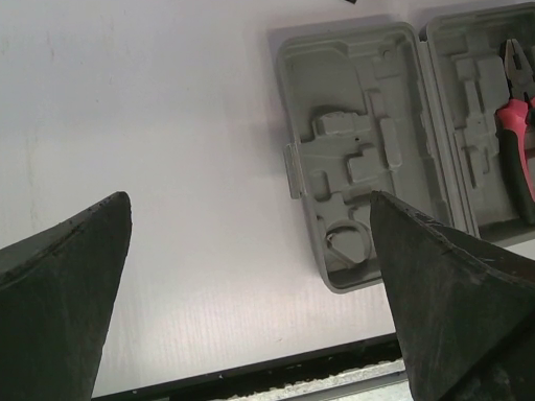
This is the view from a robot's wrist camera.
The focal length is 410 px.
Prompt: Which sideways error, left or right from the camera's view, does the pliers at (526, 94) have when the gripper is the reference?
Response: right

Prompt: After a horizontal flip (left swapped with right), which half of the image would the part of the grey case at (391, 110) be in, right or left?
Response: left

